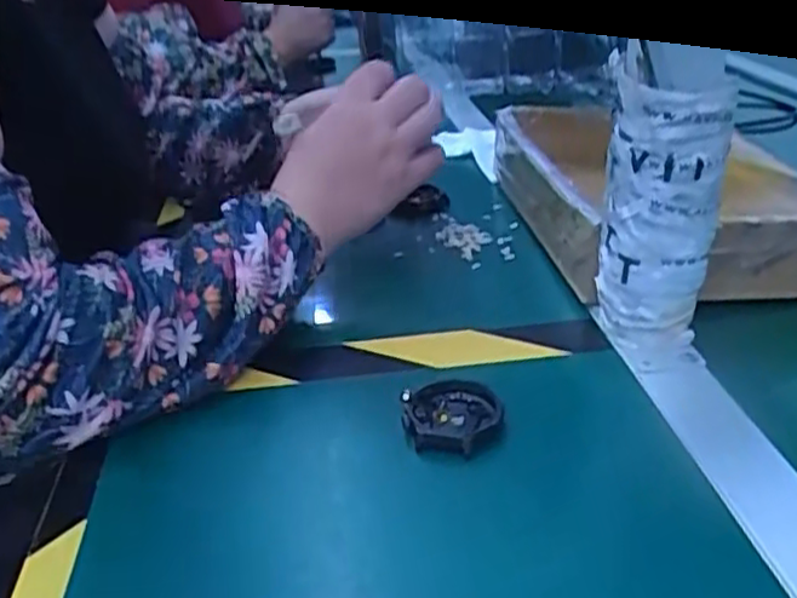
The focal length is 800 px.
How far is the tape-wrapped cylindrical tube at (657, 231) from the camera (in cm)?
43.8
